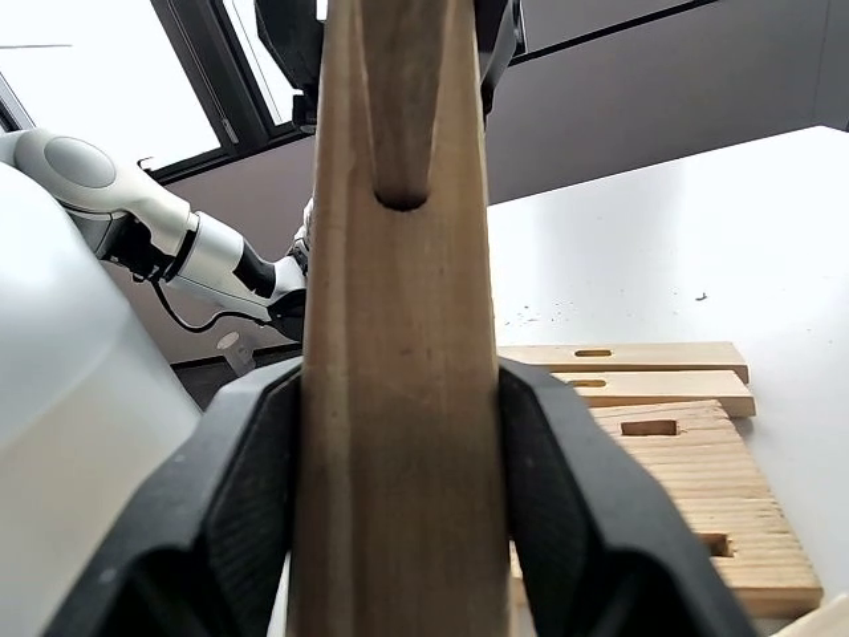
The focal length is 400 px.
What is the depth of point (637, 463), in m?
0.061
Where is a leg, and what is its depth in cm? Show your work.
Position in the image: (399, 333)
Edges: (307, 317), (494, 319)
Apparent size = sqrt((494 - 307)^2 + (319 - 317)^2) = 187 px
Real size ≈ 4.1 cm
Depth = focal length * real size / apparent size = 400 * 4.1 / 187 = 8.8 cm
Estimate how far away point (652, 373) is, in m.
0.338
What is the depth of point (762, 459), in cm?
27.3
